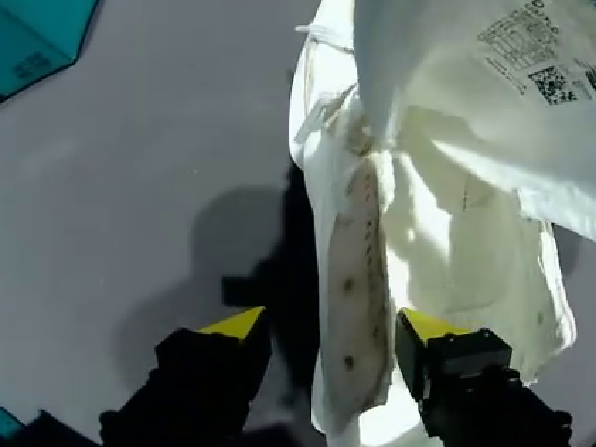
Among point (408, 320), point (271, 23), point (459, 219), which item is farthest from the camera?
point (271, 23)

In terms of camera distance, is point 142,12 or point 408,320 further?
point 142,12

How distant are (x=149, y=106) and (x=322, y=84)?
11.4cm

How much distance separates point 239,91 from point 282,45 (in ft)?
0.130

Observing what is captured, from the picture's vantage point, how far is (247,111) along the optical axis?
0.546ft

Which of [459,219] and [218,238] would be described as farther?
[218,238]

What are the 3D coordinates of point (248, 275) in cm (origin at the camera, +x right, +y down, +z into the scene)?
(-2.9, 2.9, 16.8)

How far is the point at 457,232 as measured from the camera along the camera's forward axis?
0.461ft

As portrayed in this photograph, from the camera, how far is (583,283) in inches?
6.01

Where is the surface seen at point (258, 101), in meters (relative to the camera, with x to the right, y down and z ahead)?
(-0.025, -0.071, 0.166)

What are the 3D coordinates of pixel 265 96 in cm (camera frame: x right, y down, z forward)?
(-2.1, -7.4, 16.6)

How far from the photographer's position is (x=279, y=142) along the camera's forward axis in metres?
0.166

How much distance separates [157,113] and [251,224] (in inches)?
3.77

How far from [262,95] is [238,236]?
83 mm

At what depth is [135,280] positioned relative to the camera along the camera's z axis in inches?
6.81

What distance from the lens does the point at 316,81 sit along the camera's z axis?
0.507 ft

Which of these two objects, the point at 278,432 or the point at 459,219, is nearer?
the point at 459,219

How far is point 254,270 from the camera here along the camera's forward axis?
16.8 centimetres

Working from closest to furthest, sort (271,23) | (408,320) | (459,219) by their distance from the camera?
(408,320) → (459,219) → (271,23)

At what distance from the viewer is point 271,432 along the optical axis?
0.170 meters

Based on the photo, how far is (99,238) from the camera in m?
0.174

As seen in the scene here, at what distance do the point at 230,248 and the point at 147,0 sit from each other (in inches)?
8.24
